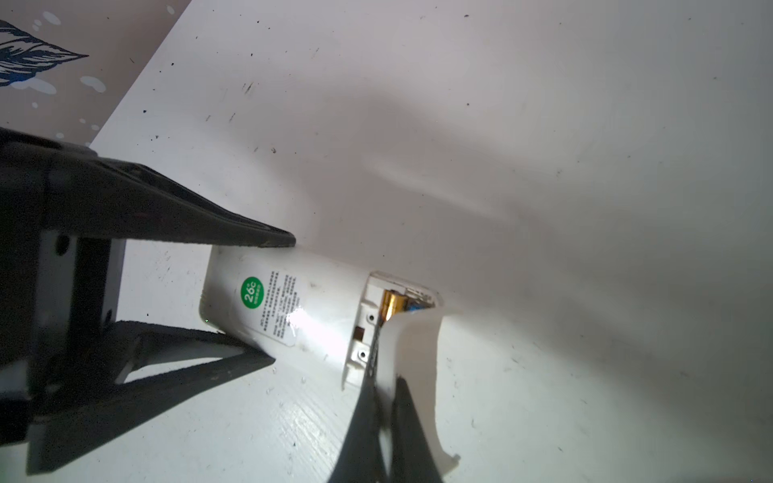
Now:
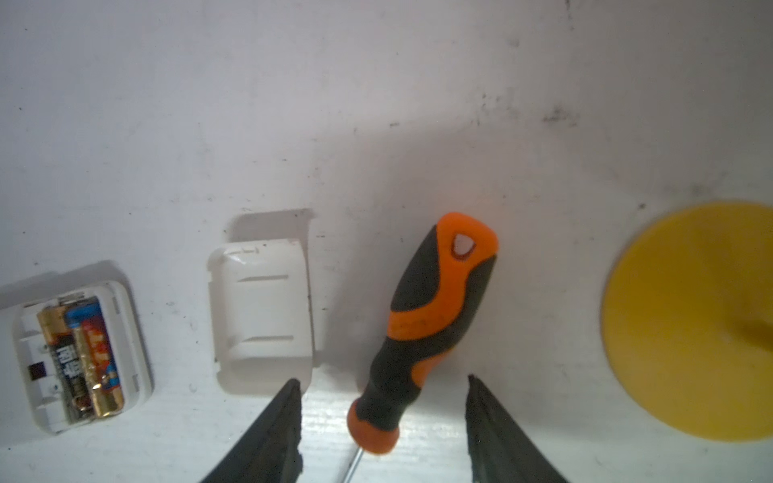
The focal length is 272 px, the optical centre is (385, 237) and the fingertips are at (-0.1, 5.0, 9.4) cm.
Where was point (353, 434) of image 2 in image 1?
out of view
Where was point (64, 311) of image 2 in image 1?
[404, 302]
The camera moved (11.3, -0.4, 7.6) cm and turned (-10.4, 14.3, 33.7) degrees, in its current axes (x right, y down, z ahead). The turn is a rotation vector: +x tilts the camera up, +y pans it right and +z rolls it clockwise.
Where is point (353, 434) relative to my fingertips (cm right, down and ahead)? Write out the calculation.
Match in image 1: out of view, so can't triangulate
Estimated depth ≈ 8.9 cm
Right of the camera ≈ -1.0 cm
Down from the camera ≈ 6.1 cm
From the fingertips = (right, down, depth) − fingertips = (-1.0, 6.1, 8.9) − (-0.1, 5.0, 9.4) = (-0.9, 1.1, -0.5) cm
Would closing now pinch that exact spot? yes
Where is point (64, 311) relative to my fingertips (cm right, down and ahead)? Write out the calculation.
Match in image 1: (404, 302)
Lens distortion: small
Corrected for the turn = (404, 302) rotated by (10.4, -14.3, -33.7) degrees = (358, 252)
Disparity in x = 358 − 64 = 294 px
Pixels from centre = 358 − 385 = -27 px
Depth = (focal length × move right − pixels from centre × move ahead) / disparity = (272 × 11.3 − (-27) × 7.6) / 294 = (3073.6 − (-205.2)) / 294 = 3278.8 / 294 = 11.2 cm
Right of the camera ≈ -13.3 cm
Down from the camera ≈ 2.9 cm
From the fingertips = (right, down, depth) − fingertips = (-13.3, 2.9, 11.2) − (-0.1, 5.0, 9.4) = (-13.2, -2.1, 1.8) cm
Would closing now pinch that exact spot? no
